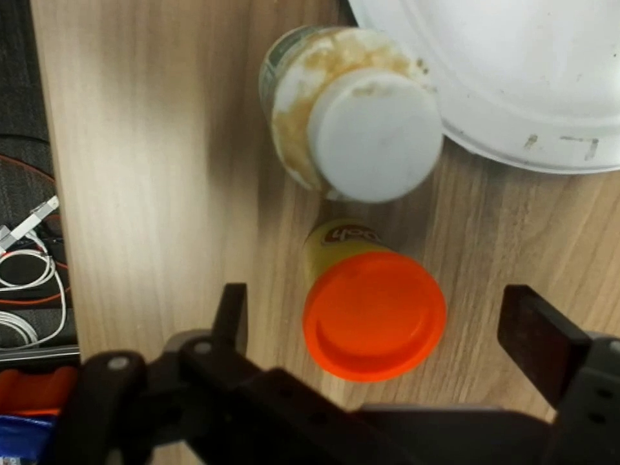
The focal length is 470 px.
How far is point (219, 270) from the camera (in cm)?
21.2
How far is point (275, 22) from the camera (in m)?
0.173
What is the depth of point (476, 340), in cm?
24.4
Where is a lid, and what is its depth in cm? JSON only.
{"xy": [378, 329], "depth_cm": 17.1}
